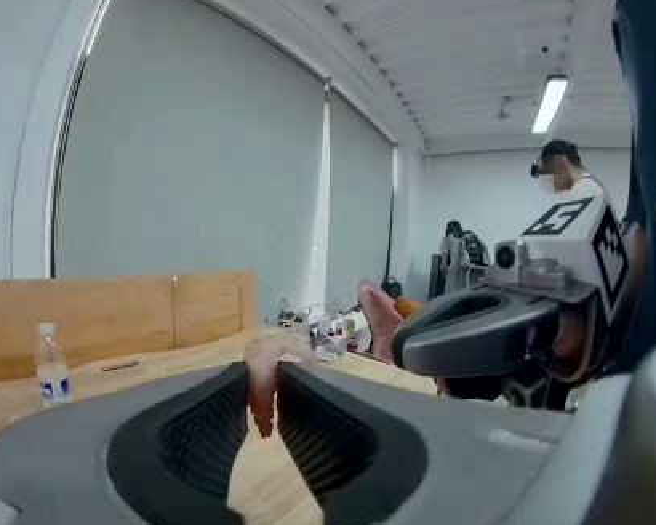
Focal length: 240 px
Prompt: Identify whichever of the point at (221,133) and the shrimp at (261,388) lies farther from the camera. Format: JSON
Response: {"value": "point at (221,133)"}

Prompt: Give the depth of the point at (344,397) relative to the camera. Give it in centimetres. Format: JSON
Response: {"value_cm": 7.9}

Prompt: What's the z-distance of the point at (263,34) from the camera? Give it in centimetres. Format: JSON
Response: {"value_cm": 126.5}

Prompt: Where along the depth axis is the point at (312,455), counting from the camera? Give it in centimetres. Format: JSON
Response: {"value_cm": 8.3}

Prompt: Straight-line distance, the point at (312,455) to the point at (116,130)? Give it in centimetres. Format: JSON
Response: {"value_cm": 122.4}

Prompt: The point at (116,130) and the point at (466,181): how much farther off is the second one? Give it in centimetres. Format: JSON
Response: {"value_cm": 342.9}

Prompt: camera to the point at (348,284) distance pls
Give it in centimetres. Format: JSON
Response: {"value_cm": 264.5}

